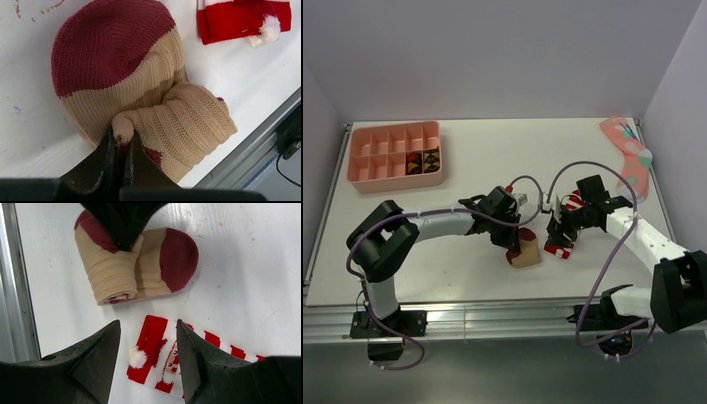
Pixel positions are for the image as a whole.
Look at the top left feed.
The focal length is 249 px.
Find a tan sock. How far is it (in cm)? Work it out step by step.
Location: (142, 81)
Edges: (77, 127), (183, 61)
Apparent size = sqrt((183 - 77)^2 + (127 - 61)^2) = 125 px
Real size ≈ 7.5 cm
Depth = focal length * real size / apparent size = 249 * 7.5 / 125 = 14.9 cm
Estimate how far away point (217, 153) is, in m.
0.253
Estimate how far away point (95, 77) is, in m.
0.127
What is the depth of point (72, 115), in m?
0.133
